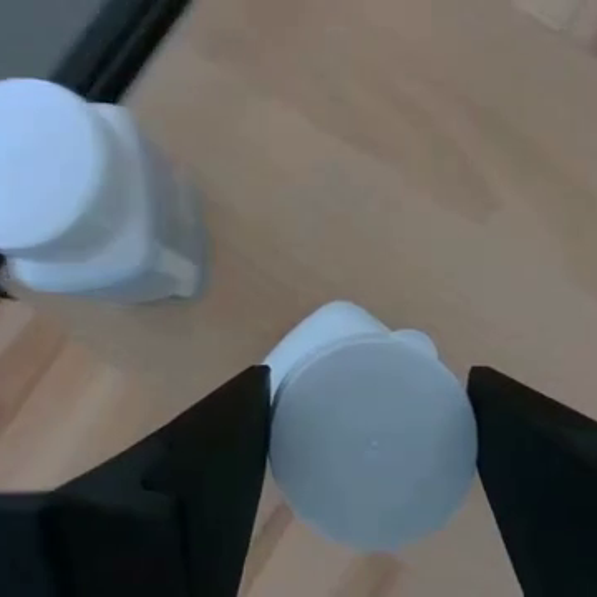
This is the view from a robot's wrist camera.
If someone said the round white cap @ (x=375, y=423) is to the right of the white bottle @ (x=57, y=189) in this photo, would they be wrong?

no

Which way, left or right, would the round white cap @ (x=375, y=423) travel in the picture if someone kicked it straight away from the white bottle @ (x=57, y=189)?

right

